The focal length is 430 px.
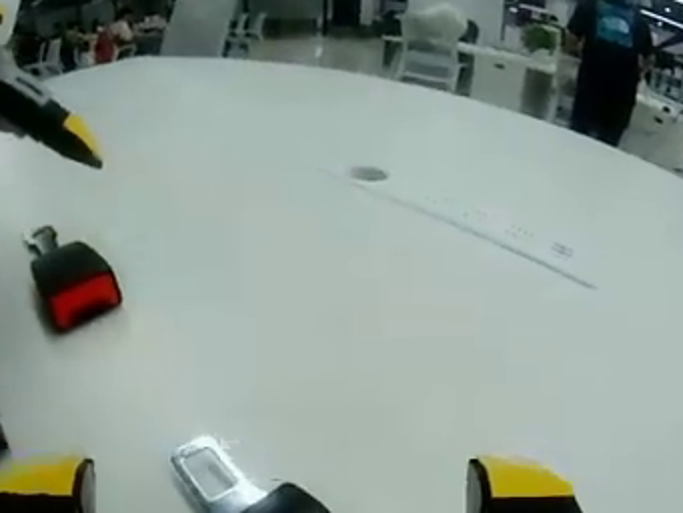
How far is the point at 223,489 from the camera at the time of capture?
0.153 metres

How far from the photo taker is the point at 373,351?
24.2 centimetres

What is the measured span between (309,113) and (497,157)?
31.5cm

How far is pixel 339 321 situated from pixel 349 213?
0.501ft

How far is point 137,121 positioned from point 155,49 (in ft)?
15.303

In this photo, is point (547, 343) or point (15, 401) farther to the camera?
point (547, 343)

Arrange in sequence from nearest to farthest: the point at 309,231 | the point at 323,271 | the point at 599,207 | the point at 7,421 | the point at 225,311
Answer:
1. the point at 7,421
2. the point at 225,311
3. the point at 323,271
4. the point at 309,231
5. the point at 599,207

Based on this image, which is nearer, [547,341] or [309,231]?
[547,341]

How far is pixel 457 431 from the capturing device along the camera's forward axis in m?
0.197

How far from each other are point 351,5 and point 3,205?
241.89 inches

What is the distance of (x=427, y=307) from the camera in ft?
0.926

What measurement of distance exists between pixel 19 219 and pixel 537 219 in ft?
1.811

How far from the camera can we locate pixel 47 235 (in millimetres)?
303

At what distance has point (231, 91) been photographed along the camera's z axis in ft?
2.716

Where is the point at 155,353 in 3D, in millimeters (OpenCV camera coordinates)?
(-105, 55, 220)

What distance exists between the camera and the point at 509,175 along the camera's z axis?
539 millimetres

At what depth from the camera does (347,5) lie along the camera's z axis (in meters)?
5.359

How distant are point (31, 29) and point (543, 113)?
6.494 metres

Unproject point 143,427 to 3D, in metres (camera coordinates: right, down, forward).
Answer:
(-0.094, 0.083, 0.177)

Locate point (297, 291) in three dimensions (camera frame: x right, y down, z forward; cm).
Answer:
(-2.9, 2.3, 28.4)

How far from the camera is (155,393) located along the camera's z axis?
19.6cm

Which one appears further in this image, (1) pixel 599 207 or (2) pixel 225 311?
(1) pixel 599 207

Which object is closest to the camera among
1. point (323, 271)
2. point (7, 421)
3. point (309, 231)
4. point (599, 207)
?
point (7, 421)
